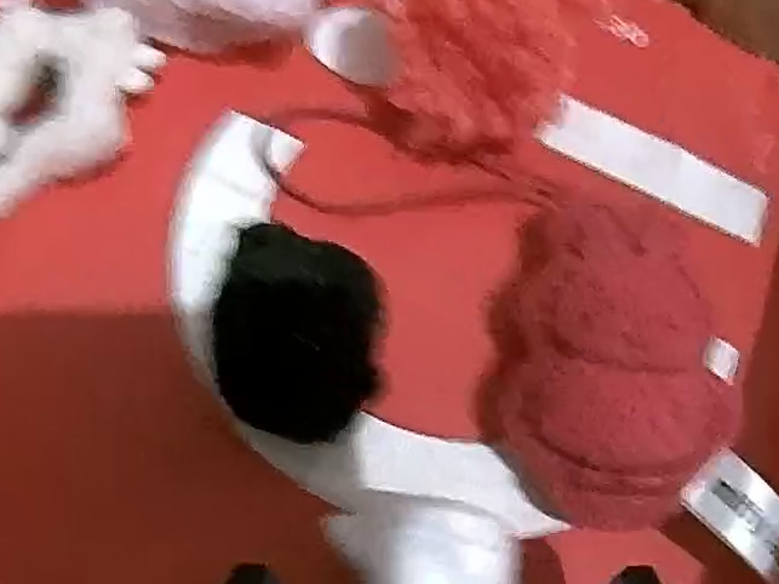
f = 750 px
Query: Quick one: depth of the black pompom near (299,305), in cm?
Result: about 12.8 centimeters
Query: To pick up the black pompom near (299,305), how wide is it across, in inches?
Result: about 1.2 inches
